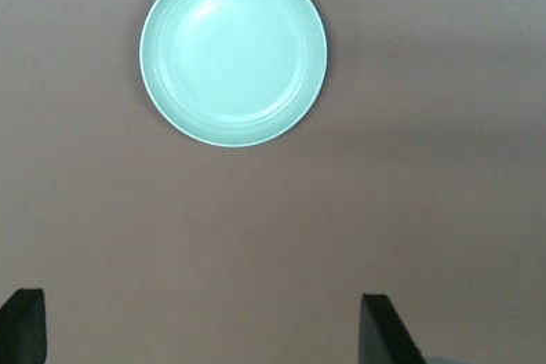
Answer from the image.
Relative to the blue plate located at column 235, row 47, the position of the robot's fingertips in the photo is lower.
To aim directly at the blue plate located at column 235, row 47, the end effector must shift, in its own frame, up.
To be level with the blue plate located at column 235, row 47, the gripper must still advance 43.1 cm.
